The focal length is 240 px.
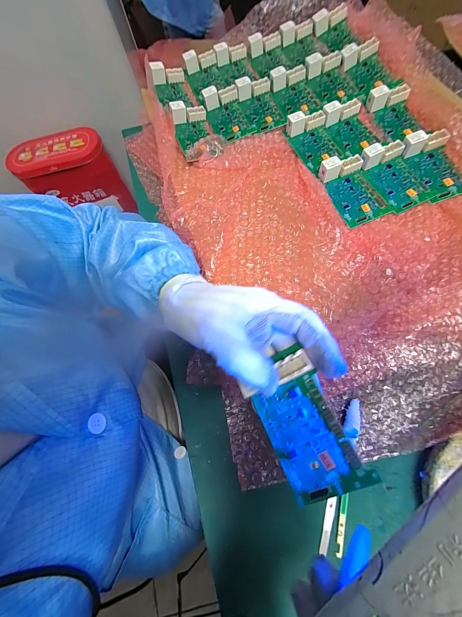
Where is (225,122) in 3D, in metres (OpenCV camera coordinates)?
(-0.009, -0.298, 0.381)

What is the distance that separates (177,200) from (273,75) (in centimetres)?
26.5

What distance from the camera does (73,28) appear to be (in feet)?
2.335

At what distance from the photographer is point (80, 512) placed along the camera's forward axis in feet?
0.643

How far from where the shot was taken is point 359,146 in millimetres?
345

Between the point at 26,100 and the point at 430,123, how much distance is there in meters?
1.259

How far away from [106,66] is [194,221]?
912 mm

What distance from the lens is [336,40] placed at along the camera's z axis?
414 millimetres

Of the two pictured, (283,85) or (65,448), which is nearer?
(65,448)

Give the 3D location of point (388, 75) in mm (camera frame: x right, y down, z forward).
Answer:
(247, -366, 372)

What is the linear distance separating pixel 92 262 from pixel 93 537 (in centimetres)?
26.6

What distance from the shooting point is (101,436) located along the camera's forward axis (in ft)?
0.791

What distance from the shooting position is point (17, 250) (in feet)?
0.716

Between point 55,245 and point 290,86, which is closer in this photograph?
point 55,245

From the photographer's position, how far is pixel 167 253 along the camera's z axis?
242mm

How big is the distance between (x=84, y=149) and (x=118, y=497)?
104.2 centimetres

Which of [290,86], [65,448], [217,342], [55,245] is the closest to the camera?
[217,342]

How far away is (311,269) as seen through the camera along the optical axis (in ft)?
0.879

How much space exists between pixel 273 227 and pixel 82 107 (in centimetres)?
102.3

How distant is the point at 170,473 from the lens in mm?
378

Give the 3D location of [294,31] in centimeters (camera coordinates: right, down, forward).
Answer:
(11.0, -47.9, 41.0)

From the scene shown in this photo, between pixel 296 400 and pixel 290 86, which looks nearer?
pixel 296 400

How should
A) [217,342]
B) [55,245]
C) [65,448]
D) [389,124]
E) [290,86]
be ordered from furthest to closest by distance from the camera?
[290,86], [389,124], [55,245], [65,448], [217,342]
